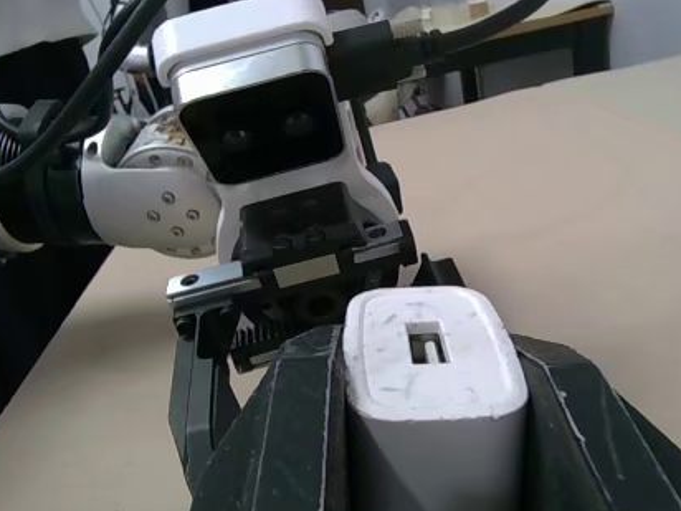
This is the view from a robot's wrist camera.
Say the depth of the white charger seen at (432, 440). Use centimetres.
7.2 cm
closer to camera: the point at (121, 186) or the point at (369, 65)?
the point at (369, 65)
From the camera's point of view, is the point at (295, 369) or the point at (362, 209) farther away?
the point at (362, 209)
